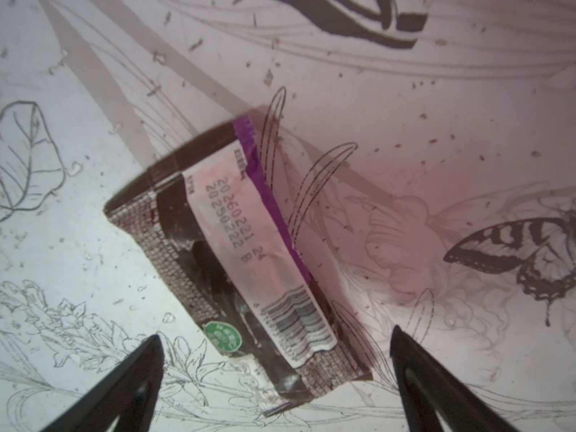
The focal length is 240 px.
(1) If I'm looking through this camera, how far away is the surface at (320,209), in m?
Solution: 0.097 m
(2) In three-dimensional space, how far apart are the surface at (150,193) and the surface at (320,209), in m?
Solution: 0.063 m
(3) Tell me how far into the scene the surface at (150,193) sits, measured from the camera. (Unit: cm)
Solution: 8.4 cm
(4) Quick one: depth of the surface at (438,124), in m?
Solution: 0.087 m
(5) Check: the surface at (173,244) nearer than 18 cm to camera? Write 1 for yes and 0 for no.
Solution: 1
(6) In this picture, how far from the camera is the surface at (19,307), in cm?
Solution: 10.9 cm
